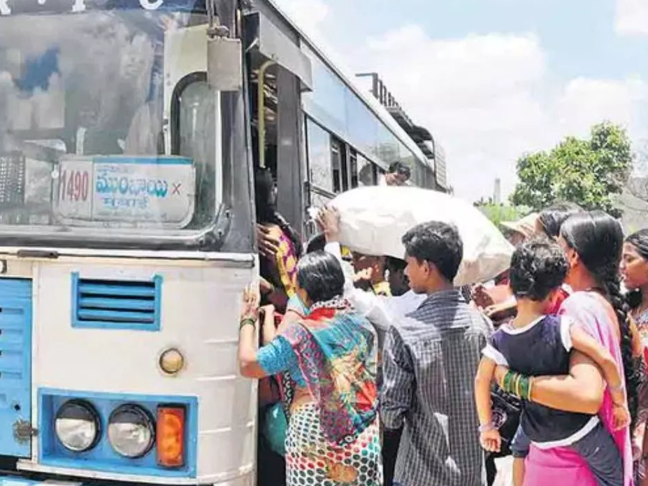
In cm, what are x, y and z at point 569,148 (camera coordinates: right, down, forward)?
(883, -340, 3029)

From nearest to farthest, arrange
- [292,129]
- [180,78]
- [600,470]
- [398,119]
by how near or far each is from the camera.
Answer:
[600,470] → [180,78] → [292,129] → [398,119]

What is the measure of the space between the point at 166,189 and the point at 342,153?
2.33 meters

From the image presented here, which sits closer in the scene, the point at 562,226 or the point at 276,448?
the point at 562,226

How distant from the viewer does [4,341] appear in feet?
10.5

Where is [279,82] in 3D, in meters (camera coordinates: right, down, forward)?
(-0.22, -0.77, 3.97)

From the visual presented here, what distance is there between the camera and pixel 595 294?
274 centimetres

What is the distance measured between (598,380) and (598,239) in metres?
0.53

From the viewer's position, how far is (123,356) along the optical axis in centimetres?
310

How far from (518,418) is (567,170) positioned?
1061 inches

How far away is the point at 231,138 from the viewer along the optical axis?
3.27 meters

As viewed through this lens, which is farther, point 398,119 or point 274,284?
point 398,119

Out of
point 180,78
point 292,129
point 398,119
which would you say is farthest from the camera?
point 398,119

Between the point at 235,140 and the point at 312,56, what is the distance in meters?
1.54

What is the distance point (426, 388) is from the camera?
9.73ft

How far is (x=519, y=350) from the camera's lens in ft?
8.57

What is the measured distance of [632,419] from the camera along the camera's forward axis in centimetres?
286

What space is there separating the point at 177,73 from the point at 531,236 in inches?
75.8

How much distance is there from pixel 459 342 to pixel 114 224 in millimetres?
1409

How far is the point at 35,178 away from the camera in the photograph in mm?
3342

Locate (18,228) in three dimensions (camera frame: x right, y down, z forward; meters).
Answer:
(-1.24, -0.06, 3.28)

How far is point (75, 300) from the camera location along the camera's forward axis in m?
3.14
